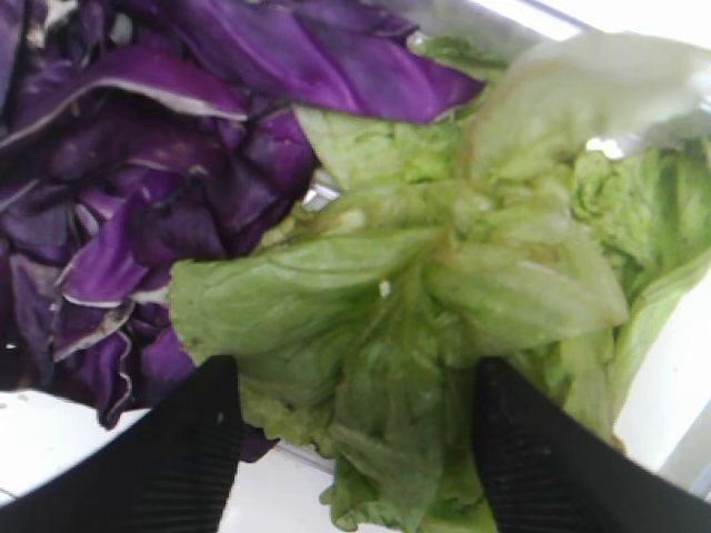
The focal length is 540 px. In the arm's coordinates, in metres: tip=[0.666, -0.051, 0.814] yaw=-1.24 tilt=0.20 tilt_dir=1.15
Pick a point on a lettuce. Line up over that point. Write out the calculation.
Lettuce: pixel (444, 289)
Spot straight below the gripper: (357, 399)
Gap right in the image ≈ 0.018 m
Gap up in the image ≈ 0.025 m
Image right, in the arm's axes = (cos(yaw), sin(yaw)) = (cos(-1.24), sin(-1.24)) = (0.325, -0.946)
Image up, in the arm's axes = (-sin(yaw), cos(yaw)) = (0.946, 0.325)
Move = gap right · image right + gap up · image up = 0.018 · (0.325, -0.946) + 0.025 · (0.946, 0.325) = (0.030, -0.009) m
New position = tip + move = (0.666, -0.051) + (0.030, -0.009) = (0.696, -0.060) m
Length of the move = √(0.030² + (-0.009)²) = 0.031 m
Lined up to begin with (within 0.02 m)? 0.031 ≥ 0.02, so no
